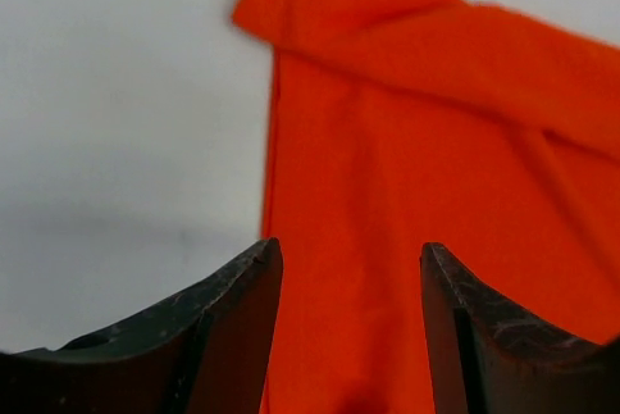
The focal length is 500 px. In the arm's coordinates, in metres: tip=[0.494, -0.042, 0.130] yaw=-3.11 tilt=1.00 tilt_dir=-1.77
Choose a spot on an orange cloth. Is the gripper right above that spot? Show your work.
Orange cloth: pixel (605, 181)
Where the gripper would land: (285, 244)
Offset right in the picture ≈ 0.198 m
Offset up in the picture ≈ 0.039 m
Picture right, in the arm's axes = (cos(yaw), sin(yaw)) = (cos(-3.11), sin(-3.11)) = (-1.000, -0.032)
Picture up, in the arm's axes = (-sin(yaw), cos(yaw)) = (0.032, -1.000)
Move = offset right × picture right + offset up × picture up = 0.198 × (-1.000, -0.032) + 0.039 × (0.032, -1.000) = (-0.197, -0.045) m
Target = tip + move = (0.494, -0.042) + (-0.197, -0.045) = (0.297, -0.087) m
Length of the move = √((-0.197)² + (-0.045)²) = 0.202 m
Lined up (within 0.02 m)? 0.202 ≥ 0.02, so no
